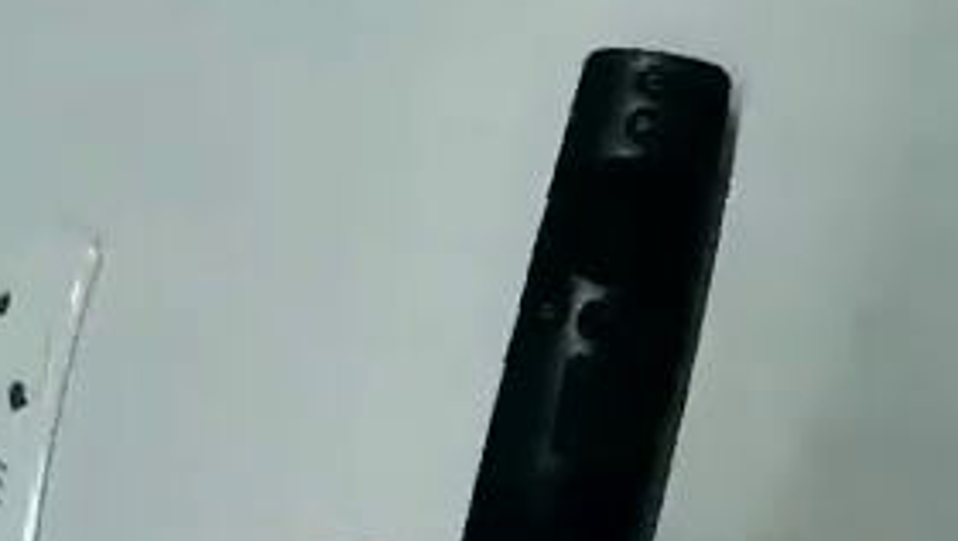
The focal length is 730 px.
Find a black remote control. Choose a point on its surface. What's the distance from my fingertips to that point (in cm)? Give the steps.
Where the fingertips would meet: pixel (551, 479), depth ≈ 12.4 cm
Black remote control: pixel (583, 426), depth ≈ 15.4 cm
Forward = object depth − fingertip depth = 15.4 − 12.4 = 3.0 cm
Right of the fingertips ≈ 0.6 cm
Down from the fingertips ≈ -0.1 cm
Total distance = √(forward² + right² + down²) = √(3.0² + 0.6² + (-0.1)²) = 3.1 cm
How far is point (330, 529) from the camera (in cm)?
16.3
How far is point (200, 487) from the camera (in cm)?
17.0
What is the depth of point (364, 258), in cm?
18.3
